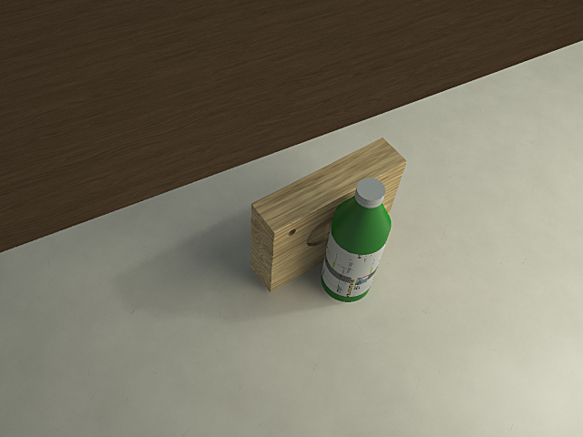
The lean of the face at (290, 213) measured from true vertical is 90 deg.
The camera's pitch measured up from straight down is 35 deg.
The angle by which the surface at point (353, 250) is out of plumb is 0 deg.
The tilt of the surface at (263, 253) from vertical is 0 deg.
